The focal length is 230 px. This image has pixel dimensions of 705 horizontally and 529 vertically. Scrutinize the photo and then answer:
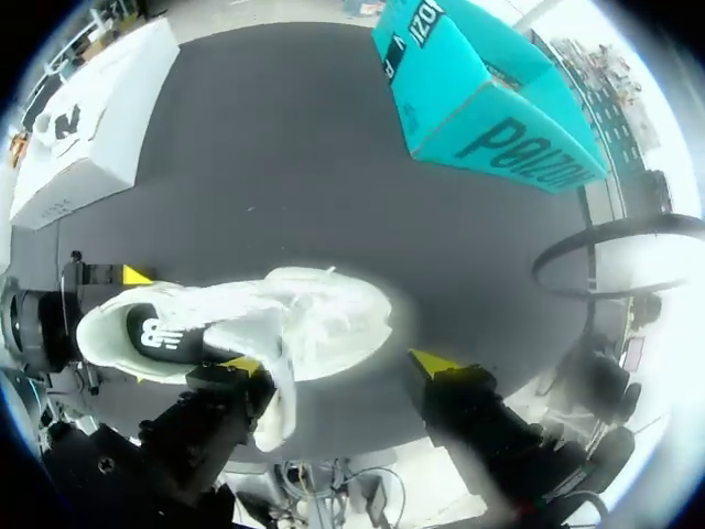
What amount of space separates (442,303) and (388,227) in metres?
0.116

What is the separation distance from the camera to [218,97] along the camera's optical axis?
214 millimetres

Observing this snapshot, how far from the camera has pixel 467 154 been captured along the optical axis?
236 mm

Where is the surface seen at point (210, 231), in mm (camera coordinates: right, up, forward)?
(-143, 36, 217)

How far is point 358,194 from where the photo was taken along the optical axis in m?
0.248

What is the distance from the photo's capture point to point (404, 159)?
0.854 feet

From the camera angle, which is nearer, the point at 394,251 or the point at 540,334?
the point at 394,251

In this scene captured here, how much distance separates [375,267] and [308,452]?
10.19 inches

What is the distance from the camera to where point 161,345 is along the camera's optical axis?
0.559 feet

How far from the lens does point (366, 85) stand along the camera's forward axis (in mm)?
253

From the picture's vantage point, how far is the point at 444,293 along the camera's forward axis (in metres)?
0.269

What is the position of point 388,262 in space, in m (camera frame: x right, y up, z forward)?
(0.048, 0.003, 0.254)

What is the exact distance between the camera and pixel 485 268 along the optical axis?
28.3 cm

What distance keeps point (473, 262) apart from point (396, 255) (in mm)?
117

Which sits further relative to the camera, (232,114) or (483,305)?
(483,305)

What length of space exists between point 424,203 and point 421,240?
0.155 feet

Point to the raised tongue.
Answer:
(277, 401)

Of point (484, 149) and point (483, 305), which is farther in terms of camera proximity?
point (483, 305)
